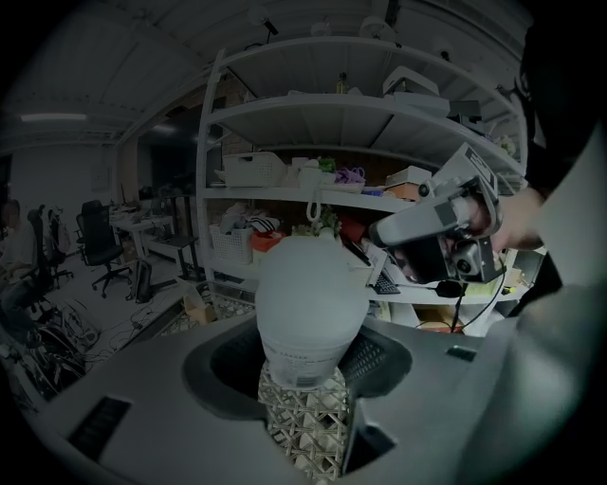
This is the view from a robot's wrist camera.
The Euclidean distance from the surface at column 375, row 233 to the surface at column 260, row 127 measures 39 in.
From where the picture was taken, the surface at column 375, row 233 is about 5 in away.
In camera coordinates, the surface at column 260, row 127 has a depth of 28 in.
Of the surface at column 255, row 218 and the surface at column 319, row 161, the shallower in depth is the surface at column 319, row 161.
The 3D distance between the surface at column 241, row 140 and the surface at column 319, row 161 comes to 40 in.
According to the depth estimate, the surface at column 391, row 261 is 29 in from the camera.
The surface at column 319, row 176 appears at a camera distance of 24 in.
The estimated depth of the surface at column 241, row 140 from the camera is 46 in.
